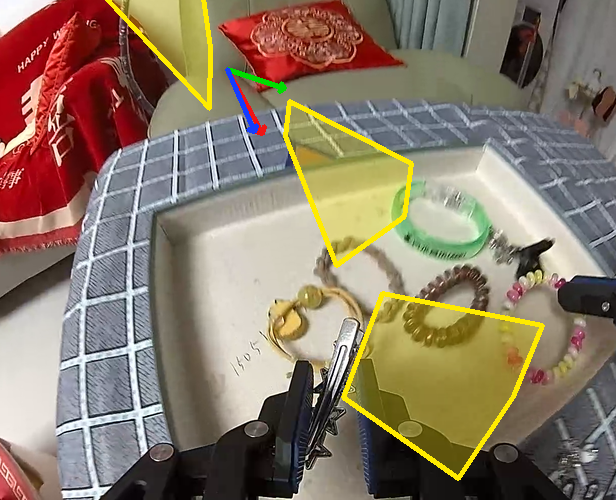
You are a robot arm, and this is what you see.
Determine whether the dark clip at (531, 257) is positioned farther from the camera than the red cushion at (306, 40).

nope

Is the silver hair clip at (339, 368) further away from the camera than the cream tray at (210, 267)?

nope

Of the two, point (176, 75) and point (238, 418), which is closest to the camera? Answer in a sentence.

Measured from the camera, the closer of point (176, 75) and point (238, 418) is point (238, 418).

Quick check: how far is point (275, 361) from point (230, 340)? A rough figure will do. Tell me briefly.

From point (275, 361) to point (230, 340) it is 29 millimetres.

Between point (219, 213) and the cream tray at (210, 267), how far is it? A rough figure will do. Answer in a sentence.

distance from the cream tray at (210, 267) to point (219, 213) is roughly 40 millimetres

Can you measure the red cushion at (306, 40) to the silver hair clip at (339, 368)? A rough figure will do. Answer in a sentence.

The 3D distance between the red cushion at (306, 40) and the silver hair clip at (339, 368) comes to 842 millimetres.

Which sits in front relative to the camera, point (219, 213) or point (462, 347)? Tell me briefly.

Depth-wise, of point (219, 213) and point (462, 347), the nearer is point (462, 347).

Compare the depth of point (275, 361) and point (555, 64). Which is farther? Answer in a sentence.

Between point (275, 361) and point (555, 64), the more distant from the lens is point (555, 64).

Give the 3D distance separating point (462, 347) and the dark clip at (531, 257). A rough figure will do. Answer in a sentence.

The direct distance between point (462, 347) and the dark clip at (531, 257) works out to 88 millimetres.

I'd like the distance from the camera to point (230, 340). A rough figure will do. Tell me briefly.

The camera is separated from point (230, 340) by 166 millimetres.

